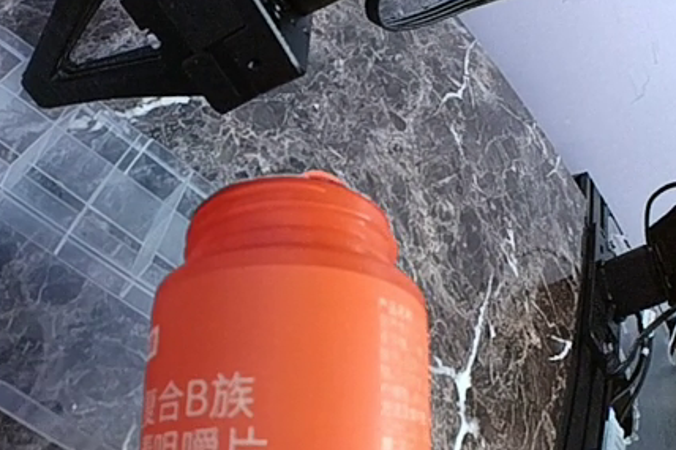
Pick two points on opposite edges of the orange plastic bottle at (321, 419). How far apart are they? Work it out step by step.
True size ≈ 4.5 cm
Edge pixels: (144, 419), (428, 419)
Apparent size = 428 - 144 = 284 px
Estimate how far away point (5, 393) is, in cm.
15.4
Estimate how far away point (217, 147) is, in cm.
24.3
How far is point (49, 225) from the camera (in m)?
0.182
